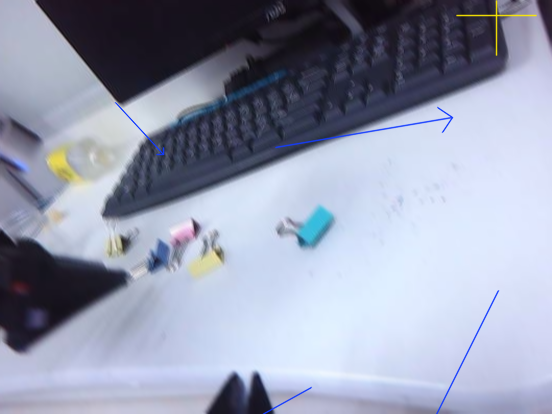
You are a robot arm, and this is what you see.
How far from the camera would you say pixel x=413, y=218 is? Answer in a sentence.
Pixel x=413, y=218 is at a depth of 265 mm.
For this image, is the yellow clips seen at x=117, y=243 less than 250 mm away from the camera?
no
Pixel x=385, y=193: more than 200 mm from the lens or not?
yes
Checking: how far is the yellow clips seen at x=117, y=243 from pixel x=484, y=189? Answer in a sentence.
The Euclidean distance from the yellow clips seen at x=117, y=243 to pixel x=484, y=189 measures 347 mm.
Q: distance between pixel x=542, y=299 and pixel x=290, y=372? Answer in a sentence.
Pixel x=290, y=372 lies at a distance from pixel x=542, y=299 of about 118 mm.
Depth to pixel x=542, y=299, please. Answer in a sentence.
The camera is separated from pixel x=542, y=299 by 187 mm.
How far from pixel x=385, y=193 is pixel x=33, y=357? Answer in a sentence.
The vector from pixel x=33, y=357 to pixel x=385, y=193 has a length of 315 mm.
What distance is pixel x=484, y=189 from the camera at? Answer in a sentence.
Seen from the camera, pixel x=484, y=189 lies at a depth of 251 mm.
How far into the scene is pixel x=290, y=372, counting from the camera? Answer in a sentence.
Measured from the camera, pixel x=290, y=372 is 234 mm away.
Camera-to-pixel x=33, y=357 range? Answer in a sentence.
Measured from the camera, pixel x=33, y=357 is 401 mm away.
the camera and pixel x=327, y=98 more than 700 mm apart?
no
